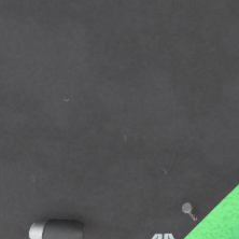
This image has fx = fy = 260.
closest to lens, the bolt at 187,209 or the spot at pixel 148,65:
spot at pixel 148,65
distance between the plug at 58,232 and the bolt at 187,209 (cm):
12.1
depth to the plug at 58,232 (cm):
25.4
